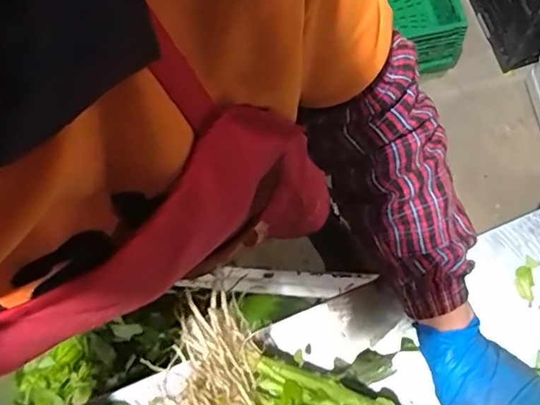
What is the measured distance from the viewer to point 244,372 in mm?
462

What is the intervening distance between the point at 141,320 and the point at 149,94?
0.634 meters

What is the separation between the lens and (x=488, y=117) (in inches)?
57.05

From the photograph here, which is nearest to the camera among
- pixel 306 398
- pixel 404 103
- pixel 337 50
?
pixel 337 50

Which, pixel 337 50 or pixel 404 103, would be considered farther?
pixel 404 103

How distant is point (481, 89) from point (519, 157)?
23.7 cm

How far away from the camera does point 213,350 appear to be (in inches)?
18.23

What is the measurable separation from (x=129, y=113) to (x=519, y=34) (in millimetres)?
1296

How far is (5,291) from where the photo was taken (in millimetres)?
282

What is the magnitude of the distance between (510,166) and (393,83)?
1.200m

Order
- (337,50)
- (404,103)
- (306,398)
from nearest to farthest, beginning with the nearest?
(337,50), (404,103), (306,398)

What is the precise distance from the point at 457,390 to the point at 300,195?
0.316 metres

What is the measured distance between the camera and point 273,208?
0.627 m

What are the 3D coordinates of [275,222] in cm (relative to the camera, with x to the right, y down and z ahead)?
(1.0, 2.1, 66.6)

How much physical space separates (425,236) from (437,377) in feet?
0.361

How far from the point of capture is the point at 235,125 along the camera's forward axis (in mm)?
286

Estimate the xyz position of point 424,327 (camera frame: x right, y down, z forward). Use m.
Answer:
(0.123, 0.097, 0.421)

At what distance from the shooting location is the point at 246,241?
66.9 centimetres

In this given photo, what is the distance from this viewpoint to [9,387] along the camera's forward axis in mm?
881

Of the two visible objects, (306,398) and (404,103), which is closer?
(404,103)

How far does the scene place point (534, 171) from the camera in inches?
53.77

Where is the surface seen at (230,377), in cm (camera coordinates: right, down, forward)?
(-2.5, 13.1, 45.4)
